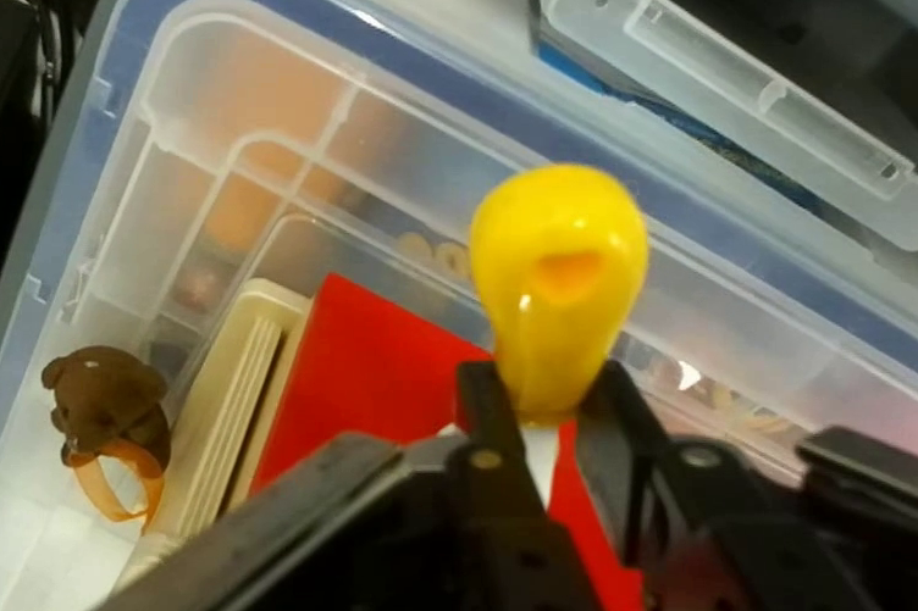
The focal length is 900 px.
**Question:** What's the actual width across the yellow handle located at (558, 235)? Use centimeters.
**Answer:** 2.7 centimeters

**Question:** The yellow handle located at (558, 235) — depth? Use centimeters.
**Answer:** 14.2 centimeters

